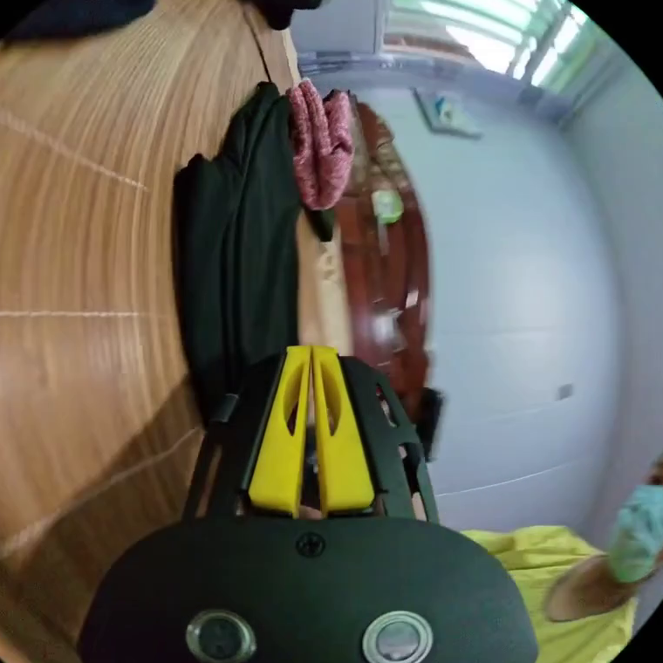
| the point at (350,300) z distance from camera | 1.52 metres |
| nearer to lens (the point at (182,308) / the point at (486,305)) | the point at (182,308) |
| camera distance difference the point at (478,504) vs the point at (129,494) | 1.70 metres |
| sensor-to-point at (367,247) distance | 1.60 metres |
| line length the point at (129,494) to the point at (263,348) | 0.25 metres |
| camera depth of the point at (263,348) | 0.33 metres |
